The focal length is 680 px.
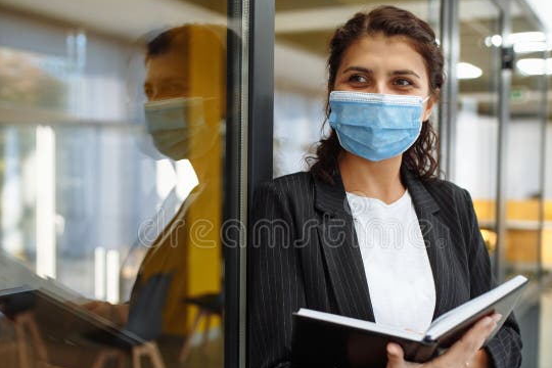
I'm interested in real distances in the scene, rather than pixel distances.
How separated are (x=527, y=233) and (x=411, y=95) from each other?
127 inches

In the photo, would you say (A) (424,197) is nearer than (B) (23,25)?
Yes

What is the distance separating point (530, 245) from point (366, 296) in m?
3.42

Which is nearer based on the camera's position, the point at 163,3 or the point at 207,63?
the point at 207,63

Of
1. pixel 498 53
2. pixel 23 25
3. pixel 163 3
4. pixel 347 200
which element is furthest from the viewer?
pixel 23 25

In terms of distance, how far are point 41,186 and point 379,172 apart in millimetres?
7235

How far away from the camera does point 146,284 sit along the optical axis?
1522mm

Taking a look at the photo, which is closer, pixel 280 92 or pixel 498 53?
pixel 280 92

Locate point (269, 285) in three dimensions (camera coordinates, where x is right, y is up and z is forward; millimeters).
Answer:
(-11, -173, 1152)

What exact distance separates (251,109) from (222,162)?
12 cm

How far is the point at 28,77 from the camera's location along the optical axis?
7.83 m

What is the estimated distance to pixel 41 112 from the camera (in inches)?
317

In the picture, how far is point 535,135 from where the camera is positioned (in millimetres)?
4397

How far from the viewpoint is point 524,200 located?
4129 mm

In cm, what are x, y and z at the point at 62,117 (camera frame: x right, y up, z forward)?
(-248, 78, 807)

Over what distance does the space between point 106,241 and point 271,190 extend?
22.2ft

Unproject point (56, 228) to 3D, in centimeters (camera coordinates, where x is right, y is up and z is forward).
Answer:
(-252, -51, 791)

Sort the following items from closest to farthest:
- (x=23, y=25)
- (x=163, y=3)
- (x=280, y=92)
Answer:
(x=280, y=92), (x=163, y=3), (x=23, y=25)

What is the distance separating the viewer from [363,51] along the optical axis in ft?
4.21

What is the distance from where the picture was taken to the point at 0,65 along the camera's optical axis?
24.9ft

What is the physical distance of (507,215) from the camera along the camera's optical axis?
3573mm

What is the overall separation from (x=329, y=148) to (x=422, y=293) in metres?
0.34

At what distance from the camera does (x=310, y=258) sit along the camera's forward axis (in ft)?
3.88
